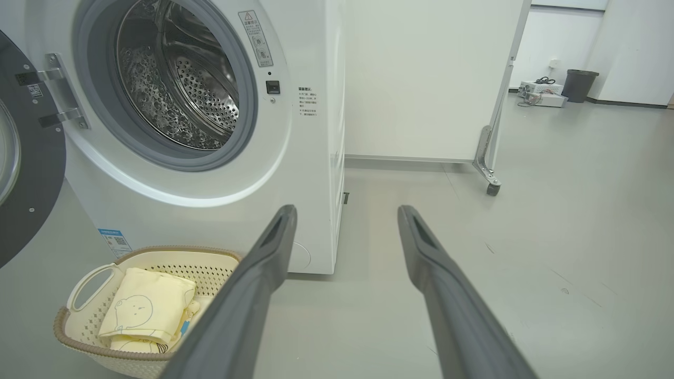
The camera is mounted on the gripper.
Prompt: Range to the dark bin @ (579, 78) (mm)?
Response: approximately 2248 mm

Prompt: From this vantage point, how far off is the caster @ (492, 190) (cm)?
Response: approximately 99.7 cm

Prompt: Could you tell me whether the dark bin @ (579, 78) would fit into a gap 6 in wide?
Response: no

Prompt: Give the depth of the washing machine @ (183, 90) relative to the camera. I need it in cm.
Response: approximately 76.6 cm

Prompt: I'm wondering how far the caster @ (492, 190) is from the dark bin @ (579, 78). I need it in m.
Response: approximately 2.331 m

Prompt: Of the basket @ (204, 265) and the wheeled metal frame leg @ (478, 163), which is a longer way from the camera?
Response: the wheeled metal frame leg

